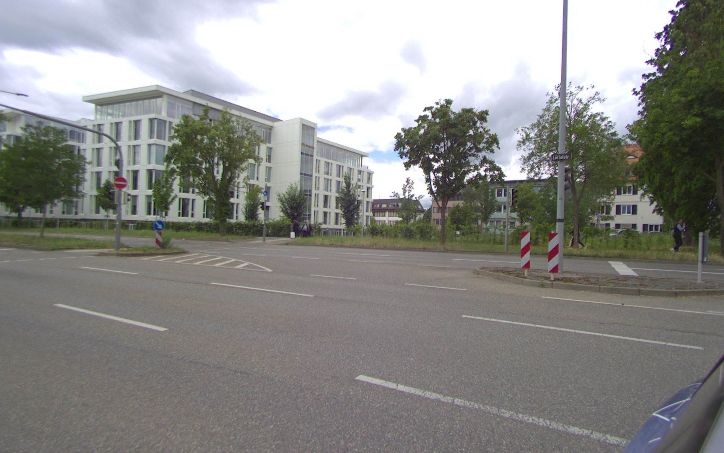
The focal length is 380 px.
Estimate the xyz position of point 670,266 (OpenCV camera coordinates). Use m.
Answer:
(11.53, 1.44, 14.52)

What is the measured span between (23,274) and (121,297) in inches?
197

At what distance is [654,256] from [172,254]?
2110 centimetres

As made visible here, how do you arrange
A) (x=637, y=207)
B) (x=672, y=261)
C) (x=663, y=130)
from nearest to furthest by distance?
(x=672, y=261) < (x=663, y=130) < (x=637, y=207)

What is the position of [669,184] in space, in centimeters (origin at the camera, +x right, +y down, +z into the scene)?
(1885, -247, 2381)

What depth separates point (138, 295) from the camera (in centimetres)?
729

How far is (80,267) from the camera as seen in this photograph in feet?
37.7

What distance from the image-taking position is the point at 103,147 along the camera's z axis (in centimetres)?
5745

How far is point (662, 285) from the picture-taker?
9095 mm

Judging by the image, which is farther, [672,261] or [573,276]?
[672,261]

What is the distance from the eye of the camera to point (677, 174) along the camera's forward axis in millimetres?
23429

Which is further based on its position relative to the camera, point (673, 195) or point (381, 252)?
point (673, 195)

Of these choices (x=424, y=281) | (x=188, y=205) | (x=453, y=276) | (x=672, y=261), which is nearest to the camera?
(x=424, y=281)

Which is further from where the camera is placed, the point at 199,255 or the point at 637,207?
the point at 637,207

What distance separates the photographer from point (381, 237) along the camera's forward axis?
26814mm

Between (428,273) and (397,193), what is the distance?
2674cm

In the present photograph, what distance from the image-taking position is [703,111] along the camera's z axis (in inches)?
639

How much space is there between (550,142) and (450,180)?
5.60m

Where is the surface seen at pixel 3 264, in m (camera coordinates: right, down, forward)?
(-11.27, 1.15, 11.93)

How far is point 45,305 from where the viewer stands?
6.37 m

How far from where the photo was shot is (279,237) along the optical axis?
3267cm

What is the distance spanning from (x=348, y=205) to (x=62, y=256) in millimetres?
28633

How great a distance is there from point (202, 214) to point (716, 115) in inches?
2321
